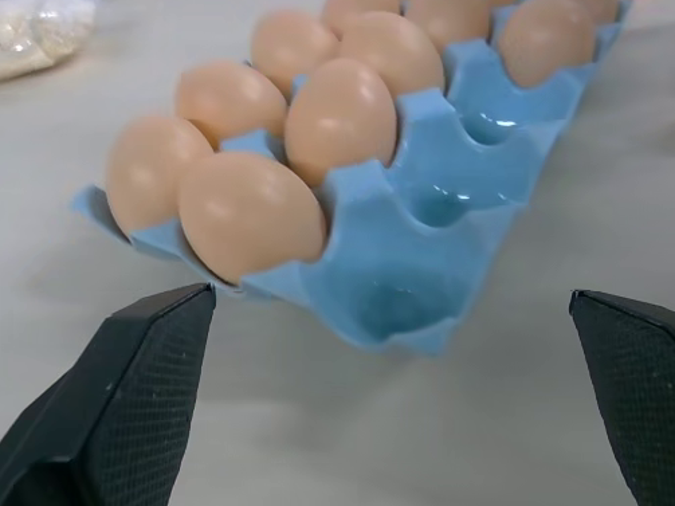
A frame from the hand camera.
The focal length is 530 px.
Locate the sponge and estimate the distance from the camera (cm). There isn't a sponge in this view.
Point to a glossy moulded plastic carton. (428, 236)
